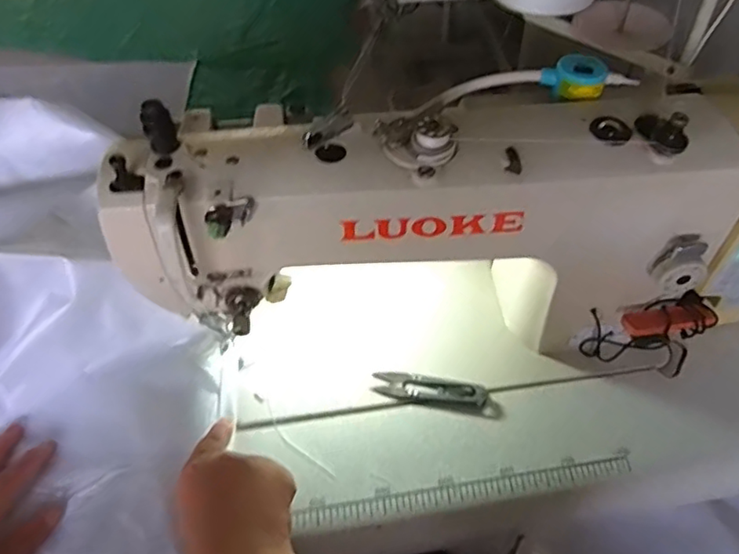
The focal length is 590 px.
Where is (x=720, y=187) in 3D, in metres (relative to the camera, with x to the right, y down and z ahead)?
(0.255, -0.065, 0.404)

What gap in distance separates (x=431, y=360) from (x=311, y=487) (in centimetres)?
15.2

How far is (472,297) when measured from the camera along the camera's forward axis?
0.59 metres

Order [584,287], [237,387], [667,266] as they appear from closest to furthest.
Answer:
[667,266] < [584,287] < [237,387]

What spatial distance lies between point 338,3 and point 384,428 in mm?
2368

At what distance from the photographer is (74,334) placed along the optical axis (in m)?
0.52

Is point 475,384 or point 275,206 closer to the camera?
point 275,206

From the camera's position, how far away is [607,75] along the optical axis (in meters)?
0.45

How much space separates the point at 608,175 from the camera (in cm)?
39.1

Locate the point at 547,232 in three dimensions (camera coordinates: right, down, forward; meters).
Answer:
(0.131, -0.033, 0.422)

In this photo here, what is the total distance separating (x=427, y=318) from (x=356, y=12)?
2.24m

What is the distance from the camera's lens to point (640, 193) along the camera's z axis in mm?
406

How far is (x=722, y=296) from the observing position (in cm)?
49.1

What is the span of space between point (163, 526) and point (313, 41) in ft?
7.95

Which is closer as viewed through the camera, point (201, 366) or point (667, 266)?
point (667, 266)

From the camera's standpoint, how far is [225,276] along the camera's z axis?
0.43 meters

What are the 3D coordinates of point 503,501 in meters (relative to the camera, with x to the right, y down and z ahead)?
(0.109, 0.178, 0.482)

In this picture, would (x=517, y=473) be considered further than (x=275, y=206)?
Yes

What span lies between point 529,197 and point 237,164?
197 millimetres

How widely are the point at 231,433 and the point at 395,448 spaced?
0.447ft

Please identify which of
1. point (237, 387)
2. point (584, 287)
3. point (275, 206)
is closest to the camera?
point (275, 206)

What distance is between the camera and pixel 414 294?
59.6 cm

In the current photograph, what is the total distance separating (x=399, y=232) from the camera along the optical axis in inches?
15.97
